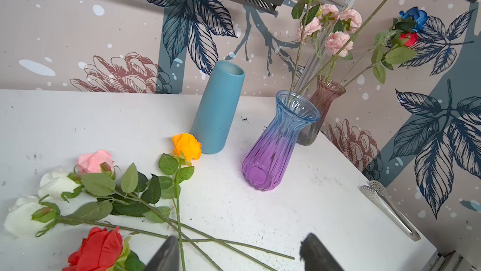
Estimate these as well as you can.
If the matte blue cylindrical vase and the red rose seen at (99, 252) traded places, would the matte blue cylindrical vase then be on the right or left of the red rose seen at (99, 252) in the photo?
1) left
2) right
Answer: 1
If a right-to-left scan line sweeps across the photo, does it pass the gripper after or before the matte blue cylindrical vase?
1) before
2) after
Answer: 1
If the true camera distance of the red rose seen at (99, 252) were mistakenly recorded as the distance of the matte blue cylindrical vase, would the recorded value for the matte blue cylindrical vase be too high or too low?
1) too low
2) too high
Answer: 1
